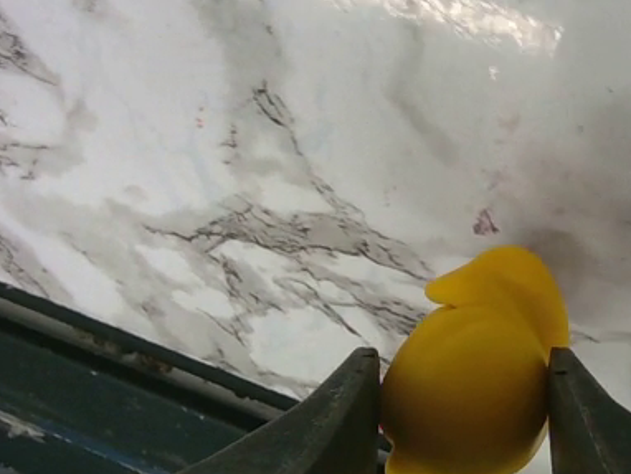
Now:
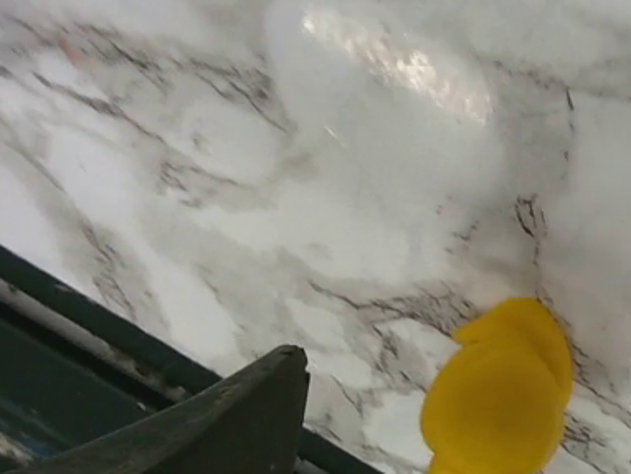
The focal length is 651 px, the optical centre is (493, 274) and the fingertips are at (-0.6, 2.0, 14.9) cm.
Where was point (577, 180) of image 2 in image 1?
[290, 53]
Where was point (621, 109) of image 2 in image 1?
out of view
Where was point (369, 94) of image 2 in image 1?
[91, 24]
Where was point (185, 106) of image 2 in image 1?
out of view
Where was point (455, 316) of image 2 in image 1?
[262, 227]
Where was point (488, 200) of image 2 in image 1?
[231, 100]
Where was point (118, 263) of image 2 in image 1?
[10, 248]
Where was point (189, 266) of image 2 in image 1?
[56, 236]
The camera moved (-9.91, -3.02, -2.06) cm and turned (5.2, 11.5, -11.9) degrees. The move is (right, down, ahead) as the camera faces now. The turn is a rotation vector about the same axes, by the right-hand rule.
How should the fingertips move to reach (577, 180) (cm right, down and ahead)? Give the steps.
Match in image 1: (290, 53)
Lens distortion: small
Corrected for the turn = (290, 53) rotated by (-5.2, -11.5, 11.9) degrees = (193, 50)
Disparity in x = 193 - 577 = -384 px
Pixels from centre = 193 - 493 = -300 px
Depth = (focal length * move right - pixels from centre * move ahead) / disparity = (651 * (-9.91) - (-300) * (-2.06)) / (-384) = (-6451.41 - 618) / (-384) = -7069.41 / (-384) = 18.4 cm
Right of the camera = (x - centre x) * depth / focal length = (577 - 493) * 18.4 / 651 = 2.4 cm
Down from the camera = (y - centre y) * depth / focal length = (180 - 274) * 18.4 / 651 = -2.7 cm
From the fingertips = (right, down, depth) - fingertips = (2.4, -2.7, 18.4) - (-0.6, 2.0, 14.9) = (3.0, -4.7, 3.5) cm
Would the fingertips close on that exact spot? no
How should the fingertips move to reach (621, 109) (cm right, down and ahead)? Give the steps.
Match in image 1: out of view, so can't triangulate
Estimated depth ≈ 17.3 cm
Right of the camera = (x - centre x) * depth / focal length = (621 - 493) * 17.3 / 651 = 3.4 cm
Down from the camera = (y - centre y) * depth / focal length = (109 - 274) * 17.3 / 651 = -4.4 cm
From the fingertips = (right, down, depth) - fingertips = (3.4, -4.4, 17.3) - (-0.6, 2.0, 14.9) = (4.0, -6.4, 2.4) cm
Would the fingertips close on that exact spot? no
